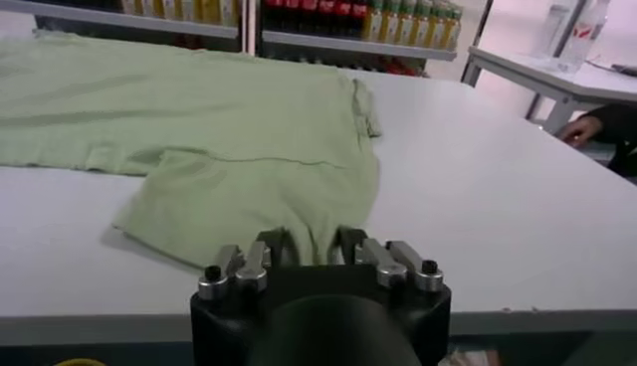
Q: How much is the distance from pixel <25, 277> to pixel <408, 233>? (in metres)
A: Just about 0.223 m.
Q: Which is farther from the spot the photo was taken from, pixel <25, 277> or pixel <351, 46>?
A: That's pixel <351, 46>.
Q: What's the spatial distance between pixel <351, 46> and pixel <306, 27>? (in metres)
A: The distance is about 0.221 m.
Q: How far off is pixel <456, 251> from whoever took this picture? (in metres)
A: Estimated at 0.230 m.
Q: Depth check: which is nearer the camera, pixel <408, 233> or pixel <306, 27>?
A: Pixel <408, 233>, it seems.
